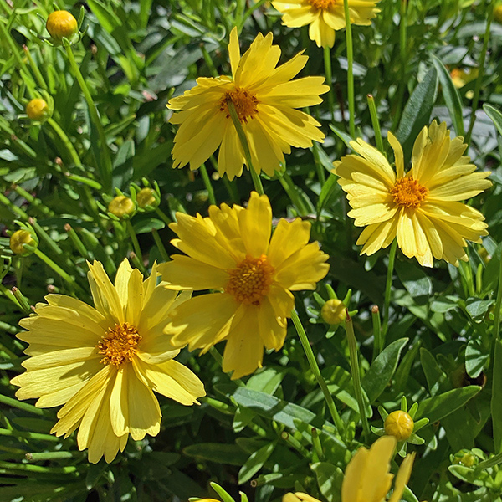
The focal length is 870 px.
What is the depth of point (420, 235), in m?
0.225
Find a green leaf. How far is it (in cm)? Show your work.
Location: (417, 112)
Endpoints: (405, 162), (434, 68)
Apparent size = sqrt((434 - 405)^2 + (162 - 68)^2) = 98 px
Actual size: about 3.1 cm
Depth = focal length * actual size / apparent size = 870 * 3.1 / 98 = 27.5 cm
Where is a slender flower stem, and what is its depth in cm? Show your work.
Location: (94, 120)
Endpoints: (66, 42), (110, 191)
Apparent size = sqrt((110 - 66)^2 + (191 - 42)^2) = 155 px
Actual size: about 4.8 cm
Depth = focal length * actual size / apparent size = 870 * 4.8 / 155 = 26.9 cm
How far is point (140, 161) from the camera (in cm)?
28.6
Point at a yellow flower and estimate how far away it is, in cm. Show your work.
Location: (106, 360)
Endpoints: (89, 460), (125, 259)
Apparent size = sqrt((125 - 89)^2 + (460 - 259)^2) = 204 px
Actual size: about 5.1 cm
Depth = focal length * actual size / apparent size = 870 * 5.1 / 204 = 21.8 cm
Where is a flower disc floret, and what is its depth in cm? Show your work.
Location: (250, 279)
Endpoints: (236, 299), (266, 257)
Apparent size = sqrt((266 - 236)^2 + (299 - 257)^2) = 52 px
Actual size: about 1.2 cm
Depth = focal length * actual size / apparent size = 870 * 1.2 / 52 = 20.1 cm
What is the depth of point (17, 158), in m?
0.280
